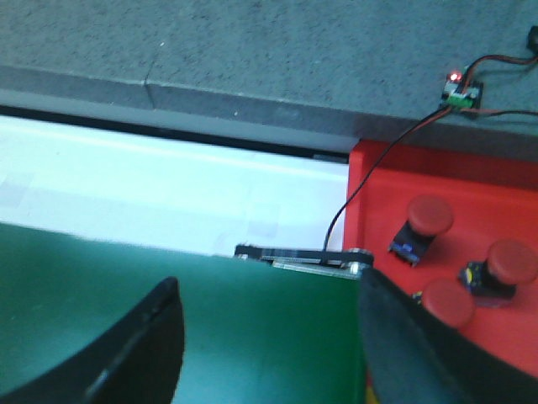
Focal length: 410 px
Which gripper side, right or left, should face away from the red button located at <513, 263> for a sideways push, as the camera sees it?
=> left
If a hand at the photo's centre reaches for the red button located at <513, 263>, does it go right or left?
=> right
